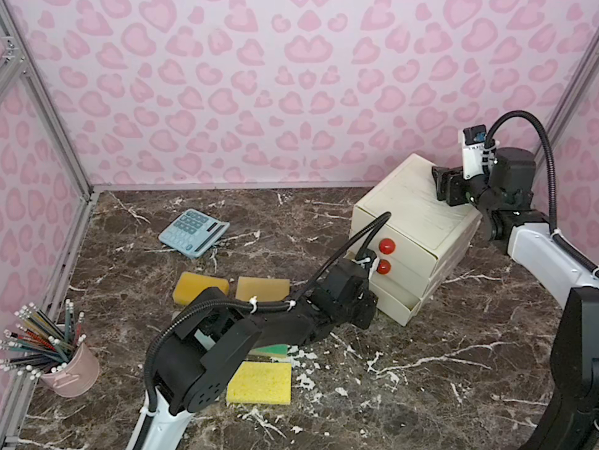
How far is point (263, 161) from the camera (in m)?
1.21
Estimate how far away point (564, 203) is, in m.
1.13
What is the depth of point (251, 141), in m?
1.17
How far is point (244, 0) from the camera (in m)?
0.91
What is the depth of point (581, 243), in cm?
106.9
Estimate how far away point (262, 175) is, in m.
1.26
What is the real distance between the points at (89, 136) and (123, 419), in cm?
67.8
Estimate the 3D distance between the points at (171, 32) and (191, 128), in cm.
24.2
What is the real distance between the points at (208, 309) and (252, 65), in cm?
63.5
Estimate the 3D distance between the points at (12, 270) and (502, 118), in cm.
98.6
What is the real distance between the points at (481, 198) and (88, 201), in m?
0.98
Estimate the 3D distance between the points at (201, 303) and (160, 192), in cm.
72.1
